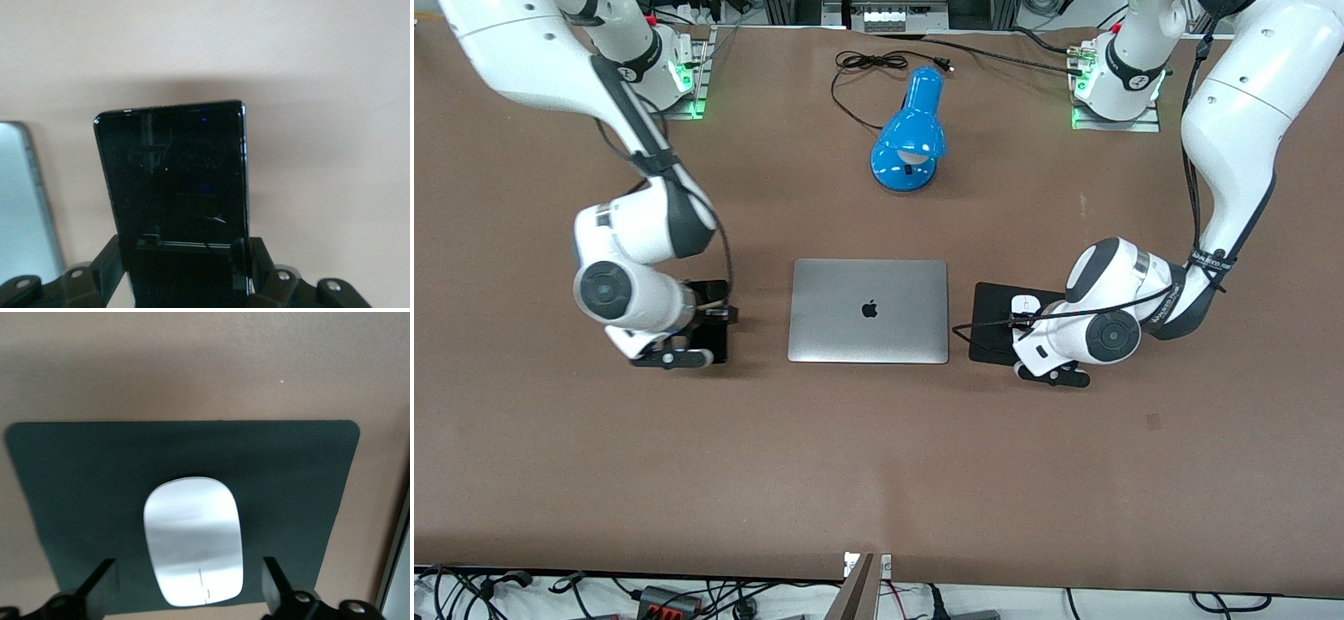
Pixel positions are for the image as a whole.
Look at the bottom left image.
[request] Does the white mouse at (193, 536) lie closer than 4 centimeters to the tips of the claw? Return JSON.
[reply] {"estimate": true}
